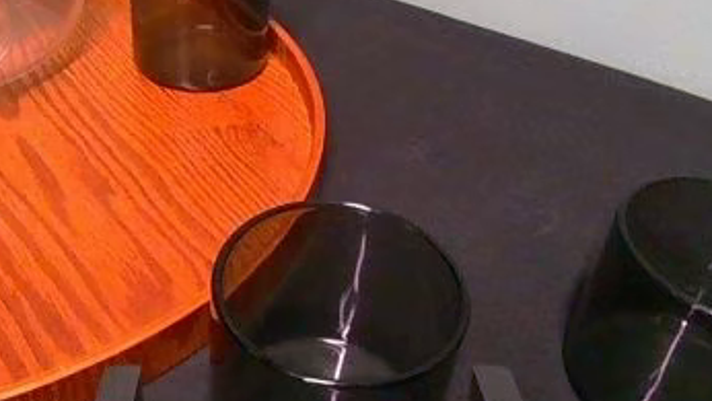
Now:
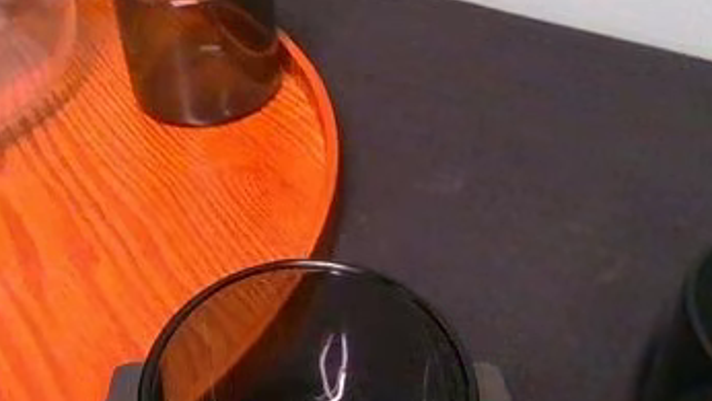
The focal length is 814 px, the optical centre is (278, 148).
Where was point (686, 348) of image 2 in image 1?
[618, 256]
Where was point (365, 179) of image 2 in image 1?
[343, 144]
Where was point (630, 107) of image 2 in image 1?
[563, 104]
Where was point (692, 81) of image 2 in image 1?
[613, 88]
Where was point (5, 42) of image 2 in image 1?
out of view
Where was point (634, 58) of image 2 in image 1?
[567, 66]
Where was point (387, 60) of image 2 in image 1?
[358, 51]
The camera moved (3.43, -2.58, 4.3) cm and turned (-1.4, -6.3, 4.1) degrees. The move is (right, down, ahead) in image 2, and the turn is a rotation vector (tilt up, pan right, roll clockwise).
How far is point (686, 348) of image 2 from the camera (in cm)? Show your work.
Same point in image 1: (618, 256)
Lens distortion: small
With the camera's turn undone = (618, 256) rotated by (1.4, 6.3, -4.1) degrees = (734, 212)
Shift in y = 212 - 348 = -136 px
Pixels from centre = 212 - 148 = 64 px
Depth = (focal length * move down - pixels from centre * move ahead) / shift = (814 * (-2.58) - 64 * 4.3) / (-136) = (-2100.12 - 275.2) / (-136) = -2375.32 / (-136) = 17.5 cm
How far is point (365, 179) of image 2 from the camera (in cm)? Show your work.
Same point in image 1: (343, 144)
Lens distortion: small
With the camera's turn undone = (343, 144) rotated by (1.4, 6.3, -4.1) degrees = (433, 116)
Shift in x = 433 - 365 = 68 px
Pixels from centre = 433 - 278 = 155 px
Depth = (focal length * move right - pixels from centre * move ahead) / shift = (814 * 3.43 - 155 * 4.3) / 68 = (2792.02 - 666.5) / 68 = 2125.52 / 68 = 31.3 cm
